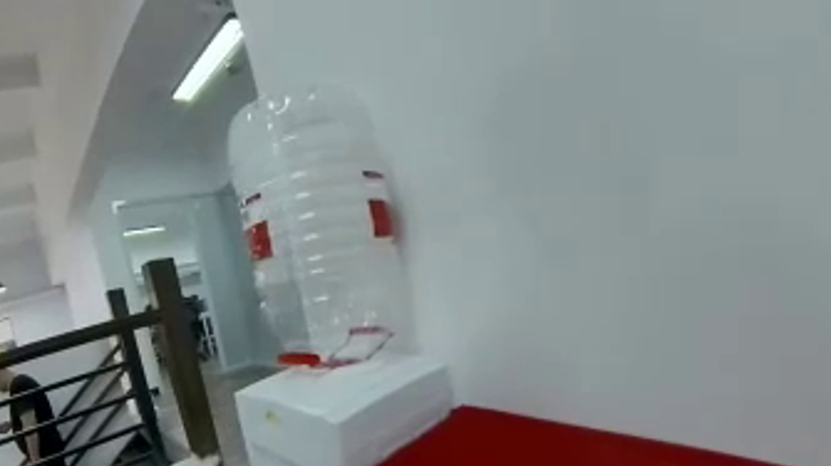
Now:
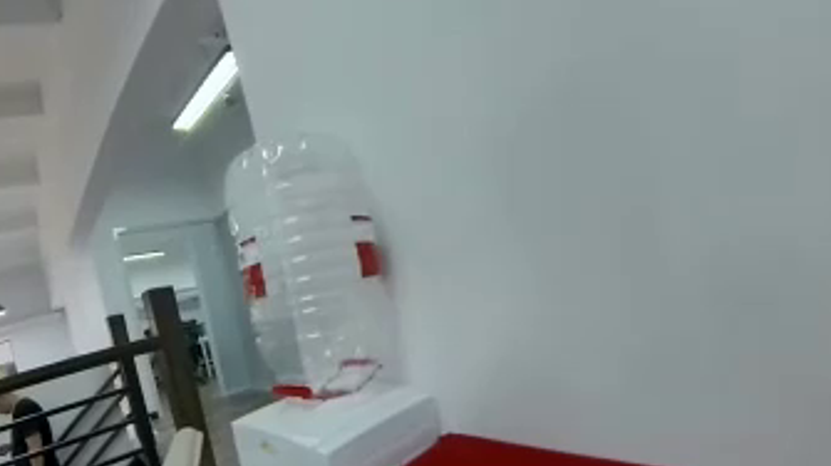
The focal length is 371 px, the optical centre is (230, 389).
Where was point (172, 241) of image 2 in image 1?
[173, 215]
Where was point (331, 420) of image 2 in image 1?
[340, 388]
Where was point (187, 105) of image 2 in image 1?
[188, 74]
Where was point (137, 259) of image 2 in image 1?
[137, 233]
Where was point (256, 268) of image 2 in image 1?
[262, 227]
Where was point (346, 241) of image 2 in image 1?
[357, 198]
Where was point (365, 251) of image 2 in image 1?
[378, 209]
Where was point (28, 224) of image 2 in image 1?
[26, 199]
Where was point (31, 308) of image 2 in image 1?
[30, 285]
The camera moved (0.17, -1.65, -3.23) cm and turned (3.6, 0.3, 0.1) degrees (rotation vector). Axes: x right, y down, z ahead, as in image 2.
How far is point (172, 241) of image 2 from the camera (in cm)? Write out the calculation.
In image 1: (173, 215)
Lens distortion: too large to triangulate
Depth: about 483.2 cm
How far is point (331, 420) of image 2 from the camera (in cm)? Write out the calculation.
In image 1: (340, 388)
Lens distortion: small
Without the rotation = (340, 388) rotated by (-3.6, -0.3, -0.1) degrees = (338, 411)
Parallax in y = 411 - 420 = -9 px, too small to triangulate
Depth: about 59.0 cm
